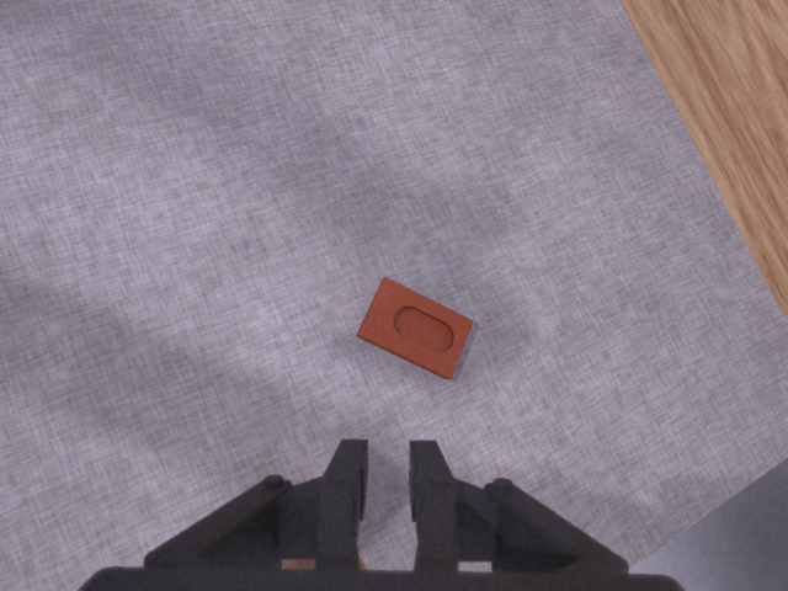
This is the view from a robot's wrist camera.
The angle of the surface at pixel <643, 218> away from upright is 90°.
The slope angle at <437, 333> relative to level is 0°.
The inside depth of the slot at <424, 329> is 0.5 cm.
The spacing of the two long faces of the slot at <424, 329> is 2.0 cm.
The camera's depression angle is 73°.
